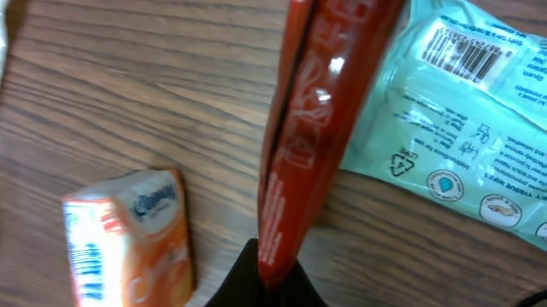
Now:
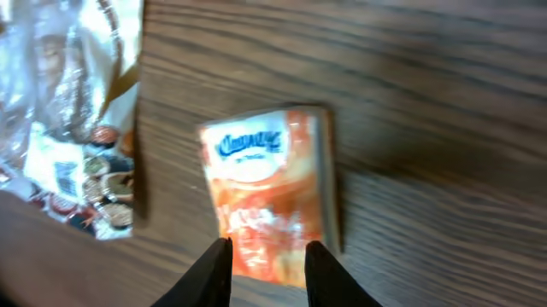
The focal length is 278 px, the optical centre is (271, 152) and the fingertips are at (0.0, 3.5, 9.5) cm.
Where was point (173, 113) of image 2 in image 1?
[23, 170]
